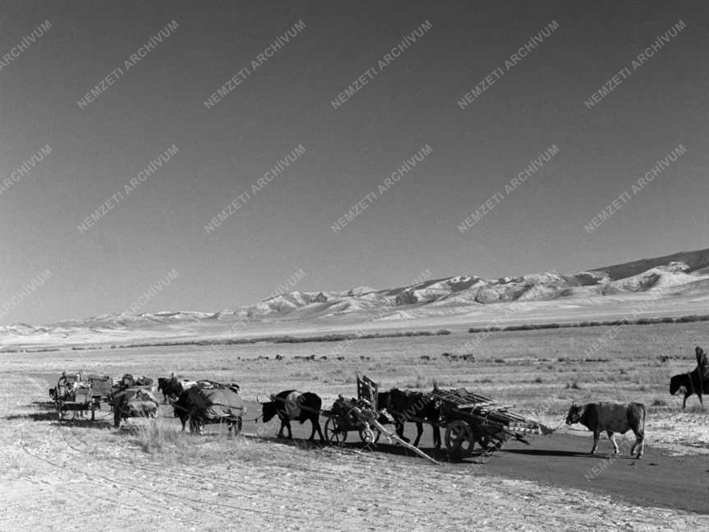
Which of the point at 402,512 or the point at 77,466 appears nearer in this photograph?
the point at 402,512

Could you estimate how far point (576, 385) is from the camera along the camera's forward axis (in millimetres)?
27230

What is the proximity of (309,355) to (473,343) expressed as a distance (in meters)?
17.7

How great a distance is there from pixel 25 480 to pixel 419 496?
23.0 feet

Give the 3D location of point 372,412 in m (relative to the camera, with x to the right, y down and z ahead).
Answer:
(0.41, 3.33, 15.03)

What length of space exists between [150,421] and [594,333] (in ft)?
223

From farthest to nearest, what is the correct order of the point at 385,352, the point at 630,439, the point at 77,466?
the point at 385,352 > the point at 630,439 > the point at 77,466

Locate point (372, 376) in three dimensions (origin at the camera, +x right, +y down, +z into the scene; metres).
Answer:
(1.01, 6.16, 36.71)

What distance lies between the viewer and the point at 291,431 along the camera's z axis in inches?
738

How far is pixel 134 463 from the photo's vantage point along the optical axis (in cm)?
1336

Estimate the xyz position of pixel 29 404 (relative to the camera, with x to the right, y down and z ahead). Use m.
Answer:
(-12.30, 5.26, 25.16)

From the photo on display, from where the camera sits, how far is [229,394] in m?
16.5

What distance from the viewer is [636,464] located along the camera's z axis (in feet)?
42.4

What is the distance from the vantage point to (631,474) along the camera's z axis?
39.5ft

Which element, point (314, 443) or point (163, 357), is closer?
point (314, 443)

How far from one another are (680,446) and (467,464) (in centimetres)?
513

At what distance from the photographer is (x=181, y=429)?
17.5 metres

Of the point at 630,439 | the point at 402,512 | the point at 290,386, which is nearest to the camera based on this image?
the point at 402,512

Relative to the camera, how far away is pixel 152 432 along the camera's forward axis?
15895mm

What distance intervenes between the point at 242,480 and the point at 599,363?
34.2m

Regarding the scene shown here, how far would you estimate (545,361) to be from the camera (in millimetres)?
45329

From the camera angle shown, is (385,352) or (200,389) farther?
(385,352)

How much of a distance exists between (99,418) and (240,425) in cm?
674
